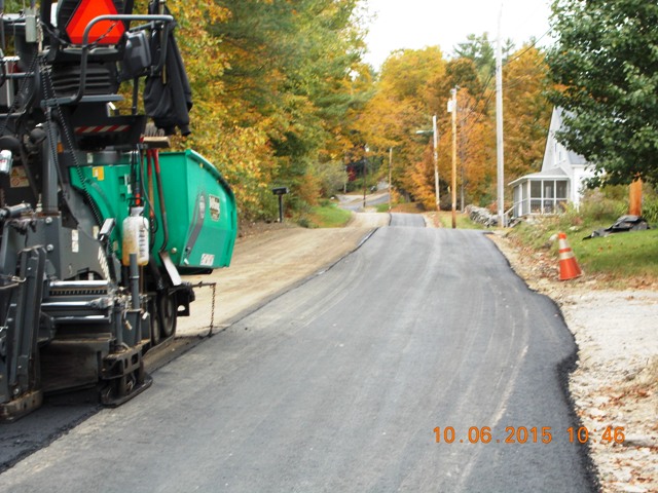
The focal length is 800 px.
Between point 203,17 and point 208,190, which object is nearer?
point 208,190

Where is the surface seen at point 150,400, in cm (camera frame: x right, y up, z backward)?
(-158, -136, -705)

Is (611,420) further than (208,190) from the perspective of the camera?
No

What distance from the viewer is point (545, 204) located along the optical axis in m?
50.3

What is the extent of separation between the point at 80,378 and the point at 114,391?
0.45 metres

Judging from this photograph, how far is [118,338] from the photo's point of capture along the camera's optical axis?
22.6ft

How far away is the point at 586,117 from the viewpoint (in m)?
16.3

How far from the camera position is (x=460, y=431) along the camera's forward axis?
20.0ft

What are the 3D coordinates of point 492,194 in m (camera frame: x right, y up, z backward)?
(12.80, 4.05, -62.12)

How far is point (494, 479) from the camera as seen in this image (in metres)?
5.13

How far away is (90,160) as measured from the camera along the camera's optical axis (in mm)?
7719

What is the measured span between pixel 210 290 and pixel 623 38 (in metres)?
9.60

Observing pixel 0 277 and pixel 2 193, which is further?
pixel 2 193

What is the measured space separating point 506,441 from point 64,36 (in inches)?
207

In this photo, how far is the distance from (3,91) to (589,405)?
6040 mm

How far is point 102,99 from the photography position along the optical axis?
7.40m

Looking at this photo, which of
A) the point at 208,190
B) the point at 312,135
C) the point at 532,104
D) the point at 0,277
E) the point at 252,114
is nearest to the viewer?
the point at 0,277

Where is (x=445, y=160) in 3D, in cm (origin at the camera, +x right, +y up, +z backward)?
(965, 710, -6581)

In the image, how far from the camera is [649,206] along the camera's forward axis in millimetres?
27047

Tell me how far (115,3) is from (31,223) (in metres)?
2.45

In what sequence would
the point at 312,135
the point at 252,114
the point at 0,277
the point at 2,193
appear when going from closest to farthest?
1. the point at 0,277
2. the point at 2,193
3. the point at 252,114
4. the point at 312,135

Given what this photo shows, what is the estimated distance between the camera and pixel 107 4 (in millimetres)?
7516

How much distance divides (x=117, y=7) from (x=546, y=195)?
45.9 metres
